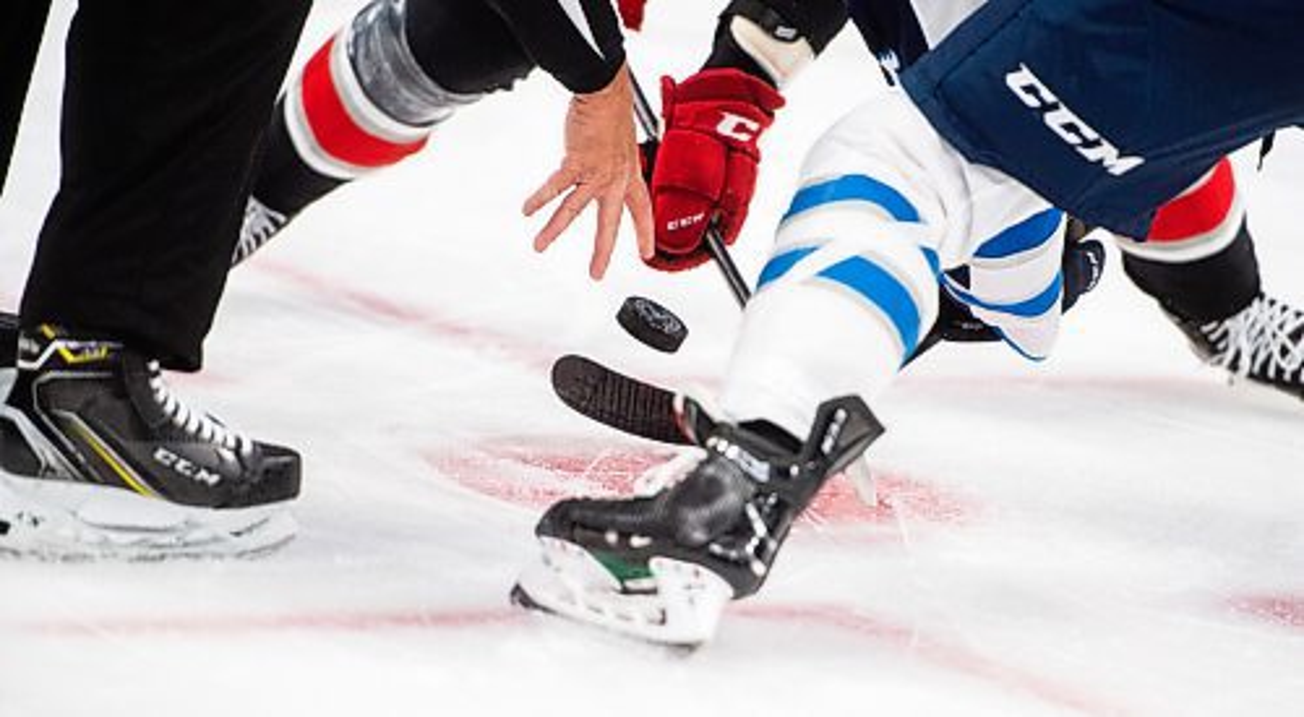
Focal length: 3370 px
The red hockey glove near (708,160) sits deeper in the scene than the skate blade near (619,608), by one hundred four centimetres.
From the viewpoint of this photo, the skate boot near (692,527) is three hundred thirty-six centimetres away.
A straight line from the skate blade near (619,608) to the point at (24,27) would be eighty-five centimetres long.
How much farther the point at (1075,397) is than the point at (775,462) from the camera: one hundred fifty-three centimetres.
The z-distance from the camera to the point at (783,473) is three hundred thirty-seven centimetres.
